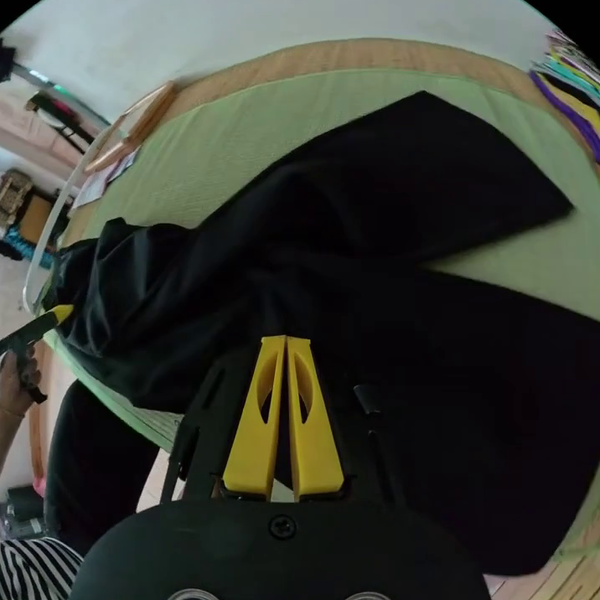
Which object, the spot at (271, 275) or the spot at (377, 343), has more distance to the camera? spot at (271, 275)
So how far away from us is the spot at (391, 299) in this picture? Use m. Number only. 0.226
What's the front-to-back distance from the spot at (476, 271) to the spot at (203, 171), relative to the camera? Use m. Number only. 0.188
